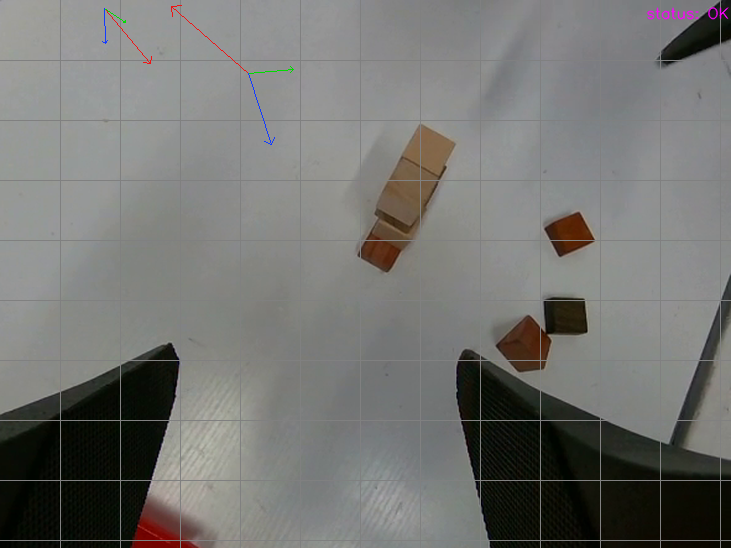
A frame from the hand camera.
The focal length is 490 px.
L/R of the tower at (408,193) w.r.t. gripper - Right.
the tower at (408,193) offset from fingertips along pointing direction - 184 millimetres.
